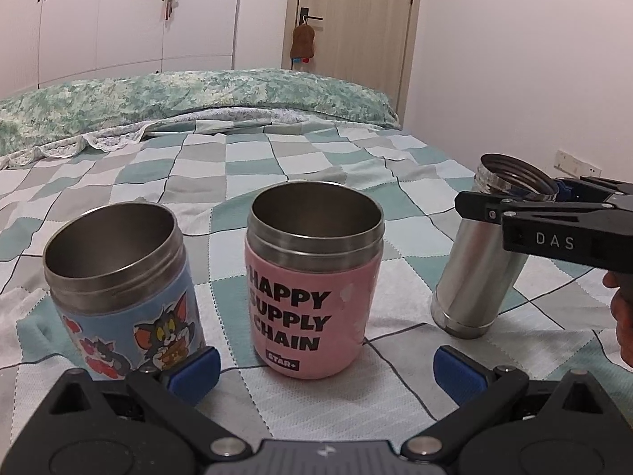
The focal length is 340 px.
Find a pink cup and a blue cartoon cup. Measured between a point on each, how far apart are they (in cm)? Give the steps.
Pink cup: at (313, 281), depth ≈ 16.8 cm
Blue cartoon cup: at (127, 290), depth ≈ 12.6 cm
Gap across the image ≈ 7.9 cm
Depth gap = 16.8 − 12.6 = 4.2 cm
Straight-line distance = √(gap across the image² + depth gap²) = √(7.9² + 4.2²) = 8.9 cm
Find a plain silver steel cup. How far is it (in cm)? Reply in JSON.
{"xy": [477, 254], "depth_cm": 23.5}
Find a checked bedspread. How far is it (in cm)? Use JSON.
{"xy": [311, 164], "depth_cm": 61.1}
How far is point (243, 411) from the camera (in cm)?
19.1
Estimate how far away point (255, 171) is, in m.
0.57
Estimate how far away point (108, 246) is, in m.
0.17
